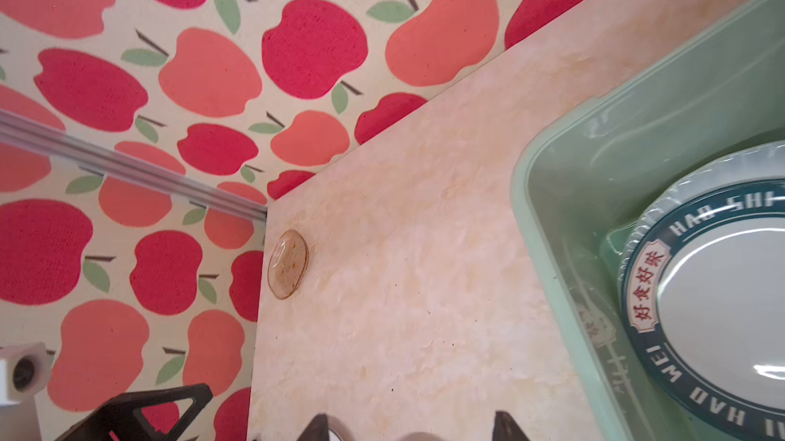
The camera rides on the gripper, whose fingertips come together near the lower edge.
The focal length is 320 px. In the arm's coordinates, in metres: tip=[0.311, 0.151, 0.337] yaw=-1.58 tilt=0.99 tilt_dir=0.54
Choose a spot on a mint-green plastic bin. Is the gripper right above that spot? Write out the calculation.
Mint-green plastic bin: at (765, 80)
Going straight down, the gripper lands at: (600, 392)
Gap right in the image ≈ 0.148 m
Gap up in the image ≈ 0.191 m
Image right, in the arm's axes = (cos(yaw), sin(yaw)) = (cos(-1.58), sin(-1.58)) = (-0.009, -1.000)
Image up, in the arm's axes = (-sin(yaw), cos(yaw)) = (1.000, -0.009)
Move = gap right × image right + gap up × image up = 0.148 × (-0.009, -1.000) + 0.191 × (1.000, -0.009) = (0.190, -0.150) m
Target = tip + move = (0.311, 0.151) + (0.190, -0.150) = (0.501, 0.001) m
Length of the move = √(0.190² + (-0.150)²) = 0.242 m
Lined up (within 0.02 m)? 0.242 ≥ 0.02, so no
